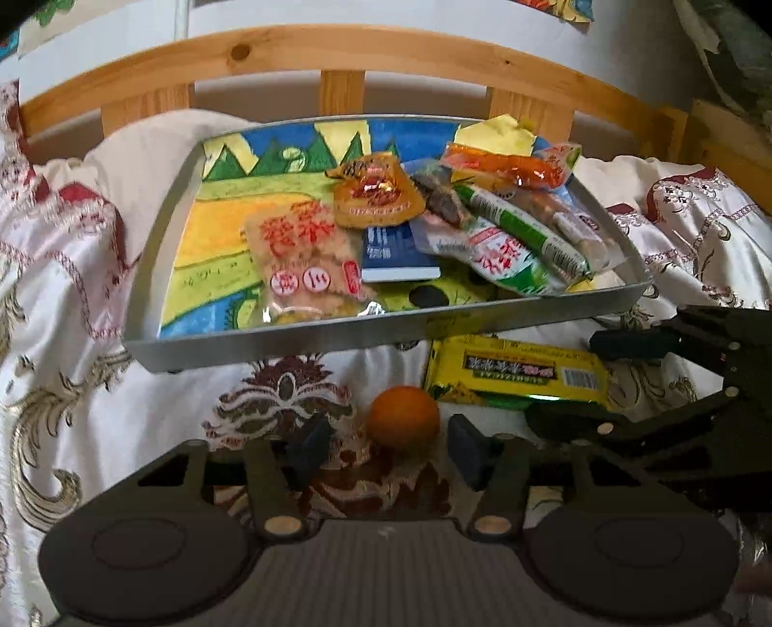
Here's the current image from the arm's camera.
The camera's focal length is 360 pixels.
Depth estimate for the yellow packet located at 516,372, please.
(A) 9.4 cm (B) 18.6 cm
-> B
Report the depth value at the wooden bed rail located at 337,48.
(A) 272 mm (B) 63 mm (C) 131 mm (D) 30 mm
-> A
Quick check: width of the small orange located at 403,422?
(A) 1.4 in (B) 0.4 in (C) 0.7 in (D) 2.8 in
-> A
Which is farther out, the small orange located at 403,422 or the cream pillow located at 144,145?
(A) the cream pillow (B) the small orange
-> A
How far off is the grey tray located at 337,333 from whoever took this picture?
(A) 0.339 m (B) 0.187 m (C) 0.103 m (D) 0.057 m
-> B
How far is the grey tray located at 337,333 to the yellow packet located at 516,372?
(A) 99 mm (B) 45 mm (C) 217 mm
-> A
